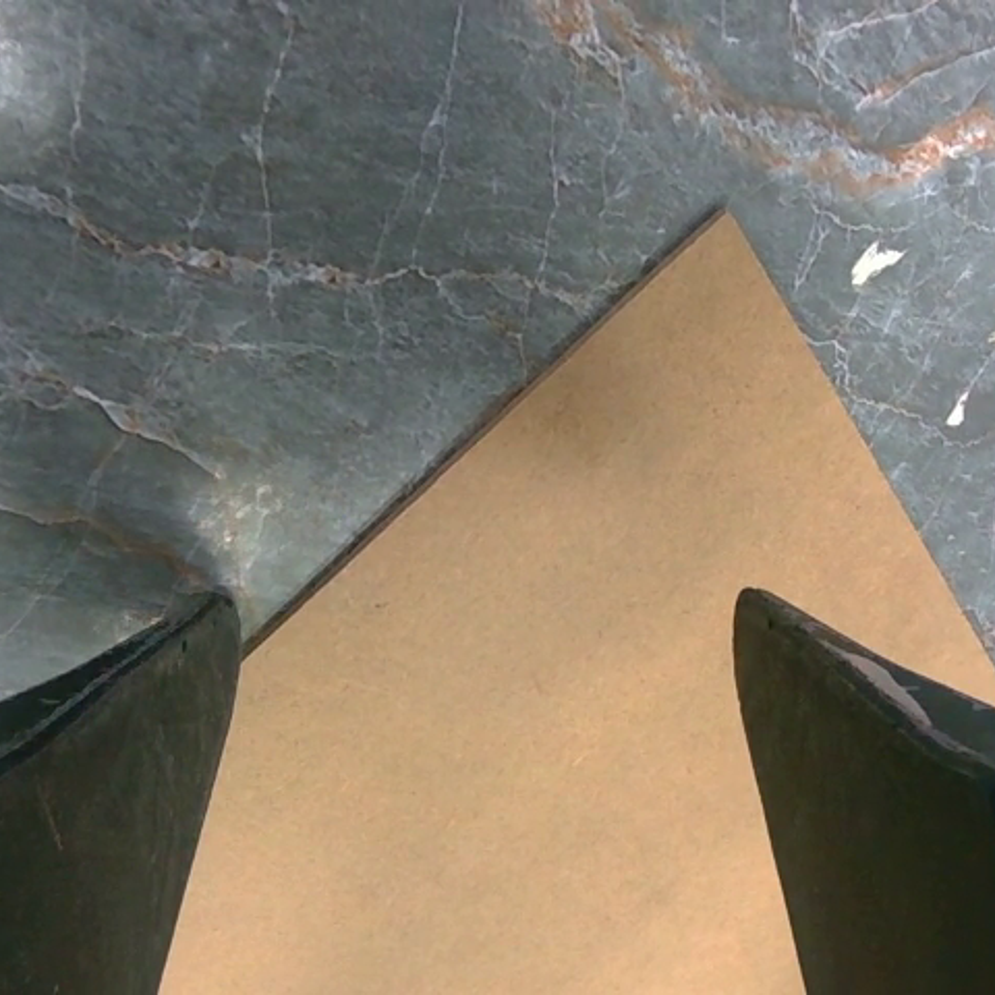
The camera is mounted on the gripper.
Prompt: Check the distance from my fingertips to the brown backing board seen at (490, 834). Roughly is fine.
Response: 8 cm

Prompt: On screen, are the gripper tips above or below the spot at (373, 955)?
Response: above

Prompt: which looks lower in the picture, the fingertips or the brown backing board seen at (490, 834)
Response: the brown backing board seen at (490, 834)

